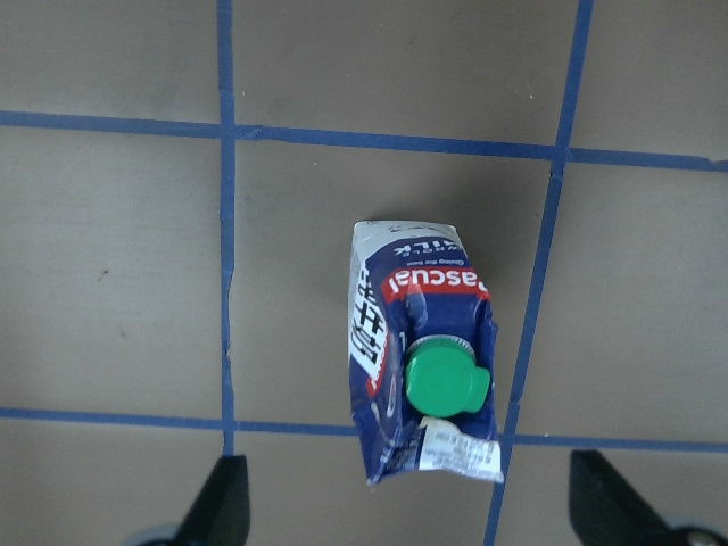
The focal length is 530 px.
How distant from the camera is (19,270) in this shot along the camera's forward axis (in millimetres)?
400

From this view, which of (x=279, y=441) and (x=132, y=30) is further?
(x=279, y=441)

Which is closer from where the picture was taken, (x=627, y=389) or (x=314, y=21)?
(x=314, y=21)

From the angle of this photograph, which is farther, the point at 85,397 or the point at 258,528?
the point at 258,528

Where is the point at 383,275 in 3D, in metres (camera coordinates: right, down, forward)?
(0.008, 0.001, 0.247)

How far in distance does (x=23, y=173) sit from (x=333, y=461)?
1.083 feet

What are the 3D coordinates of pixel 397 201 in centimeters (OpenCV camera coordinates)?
(2.3, -5.2, 38.6)

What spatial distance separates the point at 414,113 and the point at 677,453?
1.211 feet

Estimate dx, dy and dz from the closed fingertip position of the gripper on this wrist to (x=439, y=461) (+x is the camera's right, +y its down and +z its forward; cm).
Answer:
(1.8, 2.0, 5.8)

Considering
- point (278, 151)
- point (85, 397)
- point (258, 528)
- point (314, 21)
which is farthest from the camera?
point (258, 528)

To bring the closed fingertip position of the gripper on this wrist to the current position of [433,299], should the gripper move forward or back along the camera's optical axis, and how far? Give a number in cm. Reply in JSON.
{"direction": "forward", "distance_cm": 6.9}

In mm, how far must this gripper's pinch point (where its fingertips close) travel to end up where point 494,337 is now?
81

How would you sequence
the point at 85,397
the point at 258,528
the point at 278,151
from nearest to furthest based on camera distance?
the point at 278,151, the point at 85,397, the point at 258,528

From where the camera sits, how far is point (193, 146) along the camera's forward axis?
37.3 cm

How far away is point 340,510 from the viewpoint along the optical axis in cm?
47.5

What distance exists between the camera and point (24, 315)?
0.412 m

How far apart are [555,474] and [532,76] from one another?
33.3 centimetres

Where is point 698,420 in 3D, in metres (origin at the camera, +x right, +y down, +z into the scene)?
(0.283, 0.125, 0.448)

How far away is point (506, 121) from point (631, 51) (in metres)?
0.093

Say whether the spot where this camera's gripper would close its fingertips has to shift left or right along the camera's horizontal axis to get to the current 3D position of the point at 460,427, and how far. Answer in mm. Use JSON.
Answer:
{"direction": "right", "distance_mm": 28}

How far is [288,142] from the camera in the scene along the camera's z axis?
14.66 inches

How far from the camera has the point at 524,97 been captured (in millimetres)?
364

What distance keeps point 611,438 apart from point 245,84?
409 millimetres

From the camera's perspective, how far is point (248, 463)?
457 mm

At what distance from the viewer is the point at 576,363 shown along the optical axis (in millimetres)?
429

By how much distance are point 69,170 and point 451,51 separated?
280 millimetres

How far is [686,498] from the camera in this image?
0.475m
